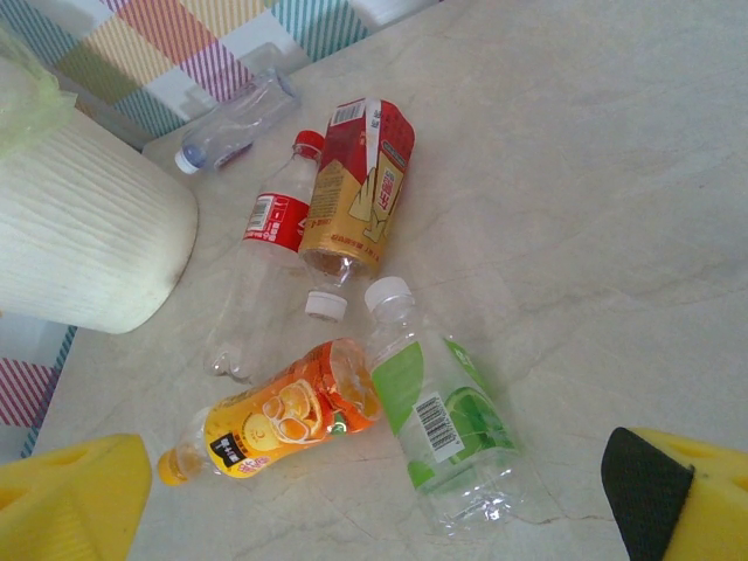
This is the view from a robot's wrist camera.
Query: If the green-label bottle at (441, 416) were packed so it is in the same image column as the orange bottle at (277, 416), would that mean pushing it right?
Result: no
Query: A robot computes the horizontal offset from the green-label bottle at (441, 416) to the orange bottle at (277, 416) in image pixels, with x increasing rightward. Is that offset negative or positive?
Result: negative
